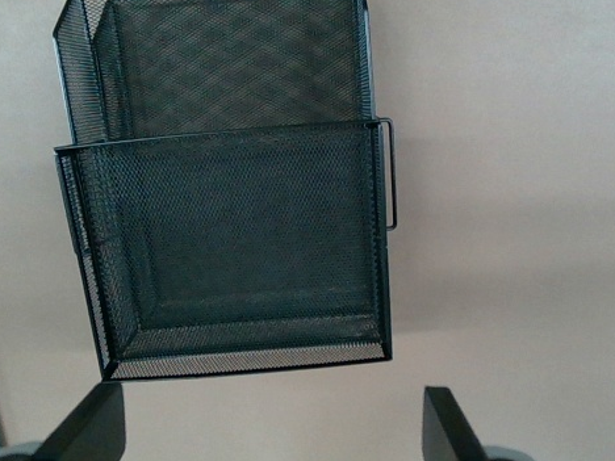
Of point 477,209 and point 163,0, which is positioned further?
point 477,209

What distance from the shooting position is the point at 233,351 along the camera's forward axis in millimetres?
450

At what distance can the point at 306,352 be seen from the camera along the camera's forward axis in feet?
1.458

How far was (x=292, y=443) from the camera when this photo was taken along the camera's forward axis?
62.3 centimetres

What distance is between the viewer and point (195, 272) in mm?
548

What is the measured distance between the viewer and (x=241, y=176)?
1.689 feet

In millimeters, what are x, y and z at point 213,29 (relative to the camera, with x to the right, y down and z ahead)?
(-94, -201, 501)

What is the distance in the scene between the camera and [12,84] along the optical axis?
0.516 m

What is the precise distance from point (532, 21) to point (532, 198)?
0.184 m

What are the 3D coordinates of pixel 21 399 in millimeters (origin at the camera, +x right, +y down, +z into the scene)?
(-338, 201, 607)

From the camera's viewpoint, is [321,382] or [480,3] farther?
[321,382]

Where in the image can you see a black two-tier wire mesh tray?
(230,172)

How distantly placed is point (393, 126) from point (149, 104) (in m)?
0.254

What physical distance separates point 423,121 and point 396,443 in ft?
1.263

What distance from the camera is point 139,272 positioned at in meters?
0.523

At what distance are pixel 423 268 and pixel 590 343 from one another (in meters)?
0.221

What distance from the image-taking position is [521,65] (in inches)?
20.17

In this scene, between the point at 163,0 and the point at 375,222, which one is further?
the point at 163,0
